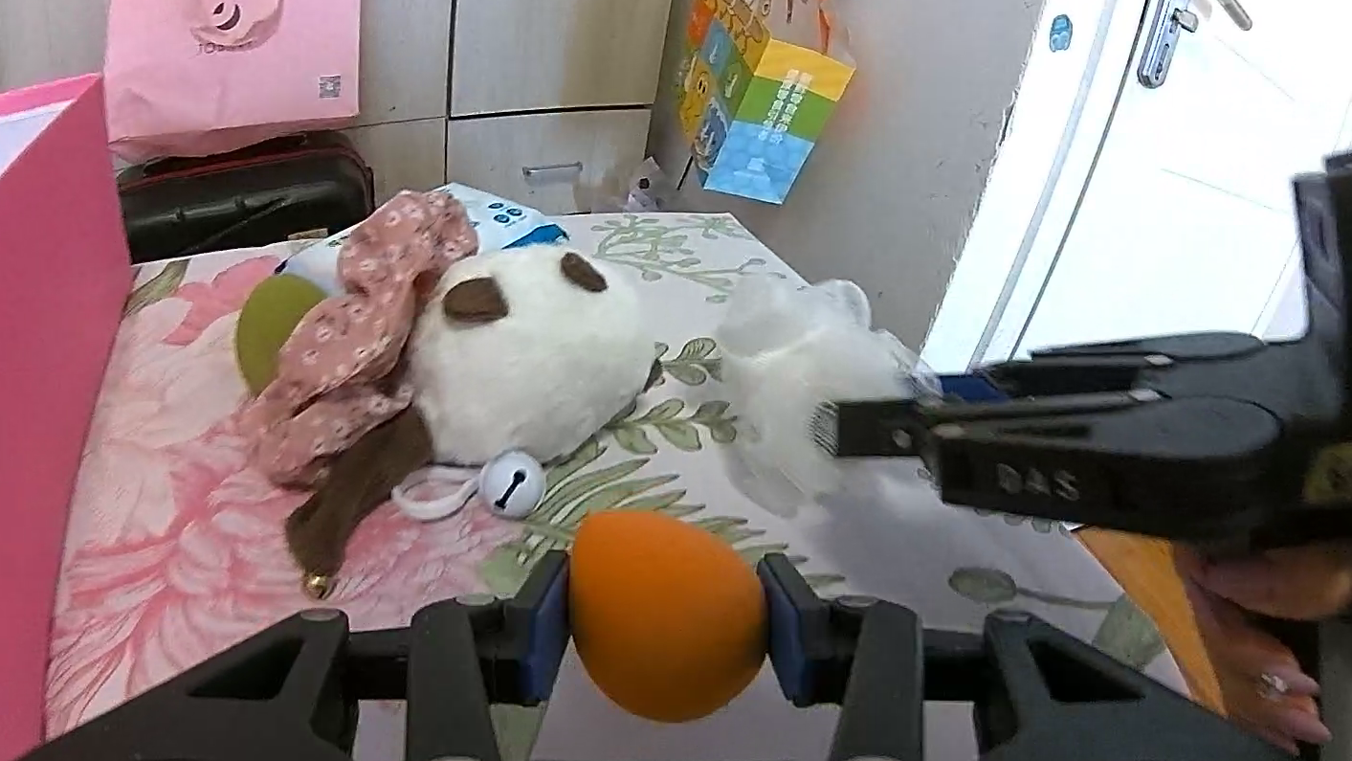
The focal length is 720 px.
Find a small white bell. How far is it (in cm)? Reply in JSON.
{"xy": [514, 487], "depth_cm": 21.7}
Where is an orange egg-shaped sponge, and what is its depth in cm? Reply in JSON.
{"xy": [665, 631], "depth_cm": 12.7}
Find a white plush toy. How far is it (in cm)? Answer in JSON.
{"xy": [528, 358], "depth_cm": 20.8}
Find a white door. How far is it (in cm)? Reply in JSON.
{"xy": [1225, 100], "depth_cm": 60.4}
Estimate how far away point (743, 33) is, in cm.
68.9
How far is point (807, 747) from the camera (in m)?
0.175
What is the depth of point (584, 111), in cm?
104.9
